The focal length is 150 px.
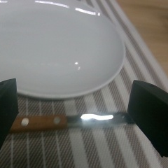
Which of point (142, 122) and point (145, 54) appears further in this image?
point (145, 54)

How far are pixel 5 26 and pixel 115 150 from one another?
20.1cm

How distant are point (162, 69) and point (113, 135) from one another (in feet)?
0.443

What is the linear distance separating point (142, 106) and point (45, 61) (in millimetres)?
125

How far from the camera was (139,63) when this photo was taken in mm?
230

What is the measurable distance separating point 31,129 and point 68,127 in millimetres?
34

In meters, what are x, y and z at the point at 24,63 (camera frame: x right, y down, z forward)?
(-0.070, -0.024, 0.170)

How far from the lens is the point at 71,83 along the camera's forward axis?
164 mm

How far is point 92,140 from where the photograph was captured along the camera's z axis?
0.144 m

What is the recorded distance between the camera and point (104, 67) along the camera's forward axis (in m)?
0.191

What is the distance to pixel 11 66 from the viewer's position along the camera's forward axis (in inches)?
6.38

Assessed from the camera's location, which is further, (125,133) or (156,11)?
(156,11)

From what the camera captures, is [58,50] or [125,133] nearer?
[125,133]

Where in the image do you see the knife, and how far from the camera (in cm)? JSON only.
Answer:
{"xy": [68, 121], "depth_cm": 14.4}

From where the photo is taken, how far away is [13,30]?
19.6 centimetres

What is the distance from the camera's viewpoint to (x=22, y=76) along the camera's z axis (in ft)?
0.514

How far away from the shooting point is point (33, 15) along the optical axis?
22.5 centimetres

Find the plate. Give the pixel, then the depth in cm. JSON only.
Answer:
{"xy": [42, 45], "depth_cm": 19.6}

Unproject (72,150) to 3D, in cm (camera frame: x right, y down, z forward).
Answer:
(-1.0, 5.8, 13.3)
